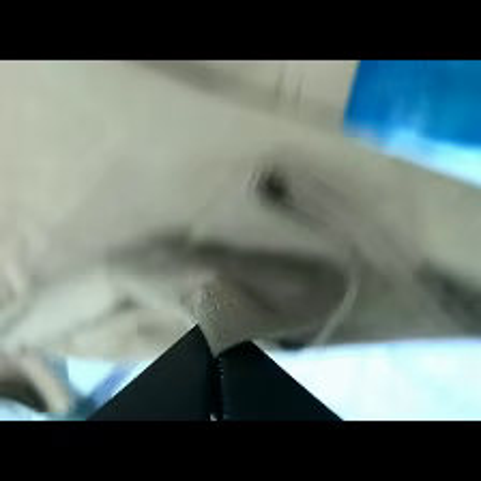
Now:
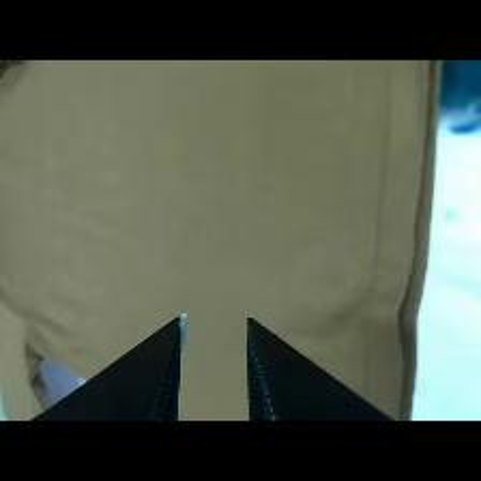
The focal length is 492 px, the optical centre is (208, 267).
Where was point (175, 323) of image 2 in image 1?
on the gripper
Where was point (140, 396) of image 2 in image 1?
on the gripper
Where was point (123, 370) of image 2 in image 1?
on the gripper
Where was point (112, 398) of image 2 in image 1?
on the gripper
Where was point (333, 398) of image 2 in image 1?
on the gripper
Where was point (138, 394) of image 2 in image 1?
on the gripper
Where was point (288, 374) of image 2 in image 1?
on the gripper
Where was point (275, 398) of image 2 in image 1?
on the gripper
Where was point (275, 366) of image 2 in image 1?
on the gripper
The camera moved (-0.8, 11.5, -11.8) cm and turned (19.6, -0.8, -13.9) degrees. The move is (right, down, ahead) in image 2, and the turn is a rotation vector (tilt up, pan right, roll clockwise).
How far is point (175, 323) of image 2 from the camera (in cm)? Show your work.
Same point in image 1: it moves with the camera, so can't triangulate
Depth ≈ 19.1 cm
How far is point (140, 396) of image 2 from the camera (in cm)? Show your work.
Same point in image 1: it moves with the camera, so can't triangulate
Depth ≈ 13.3 cm
